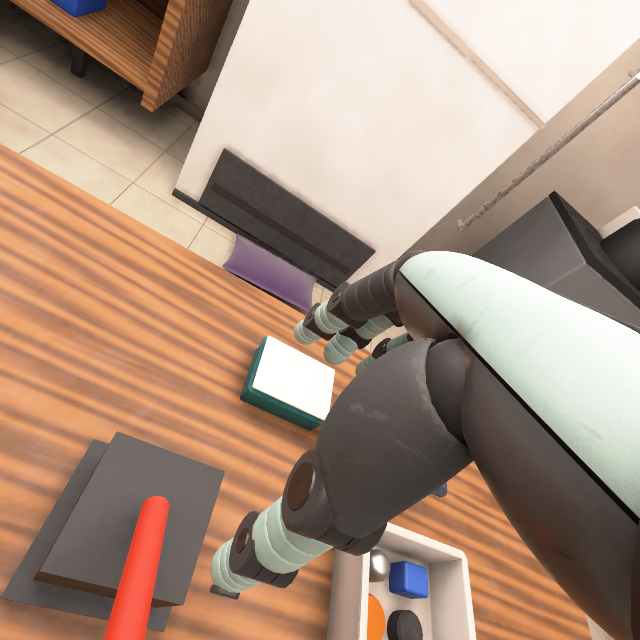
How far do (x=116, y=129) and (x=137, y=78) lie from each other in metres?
0.404

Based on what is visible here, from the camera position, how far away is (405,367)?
0.078 m

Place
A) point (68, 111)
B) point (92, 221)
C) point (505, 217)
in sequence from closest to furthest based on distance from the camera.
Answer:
point (92, 221) < point (68, 111) < point (505, 217)

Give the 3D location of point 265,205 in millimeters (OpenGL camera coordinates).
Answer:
(-294, 618, -2038)

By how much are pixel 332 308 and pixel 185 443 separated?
20.62 inches

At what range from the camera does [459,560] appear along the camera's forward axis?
670 millimetres

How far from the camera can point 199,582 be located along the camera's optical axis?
510 millimetres

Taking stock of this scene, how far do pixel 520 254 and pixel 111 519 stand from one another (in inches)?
92.46

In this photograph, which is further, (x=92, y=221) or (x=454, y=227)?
(x=454, y=227)

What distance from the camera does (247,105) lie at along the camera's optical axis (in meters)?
1.715

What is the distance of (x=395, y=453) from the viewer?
7.6 cm

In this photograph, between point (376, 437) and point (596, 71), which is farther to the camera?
point (596, 71)

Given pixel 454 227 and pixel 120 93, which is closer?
pixel 120 93

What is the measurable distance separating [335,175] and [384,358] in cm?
195.3

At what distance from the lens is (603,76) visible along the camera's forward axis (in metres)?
2.224

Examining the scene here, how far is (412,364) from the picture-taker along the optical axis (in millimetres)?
77

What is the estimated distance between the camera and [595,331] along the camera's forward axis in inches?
2.37

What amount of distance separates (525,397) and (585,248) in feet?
7.271

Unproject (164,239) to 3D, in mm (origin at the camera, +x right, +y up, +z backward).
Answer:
(-326, 169, -790)

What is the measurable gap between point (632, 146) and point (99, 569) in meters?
3.373

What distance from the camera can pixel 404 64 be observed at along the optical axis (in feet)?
4.997

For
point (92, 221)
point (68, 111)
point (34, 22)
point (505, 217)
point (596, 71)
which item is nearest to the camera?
point (92, 221)

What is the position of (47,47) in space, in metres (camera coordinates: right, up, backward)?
(-1.550, 1.550, -2.147)
